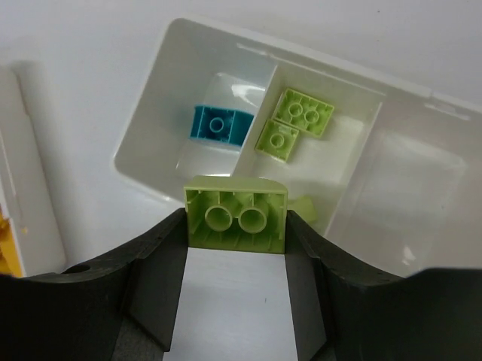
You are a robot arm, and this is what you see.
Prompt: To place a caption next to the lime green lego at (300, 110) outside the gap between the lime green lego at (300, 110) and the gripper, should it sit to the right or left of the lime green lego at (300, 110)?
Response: right

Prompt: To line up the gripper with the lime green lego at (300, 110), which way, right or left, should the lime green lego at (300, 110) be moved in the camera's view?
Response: left

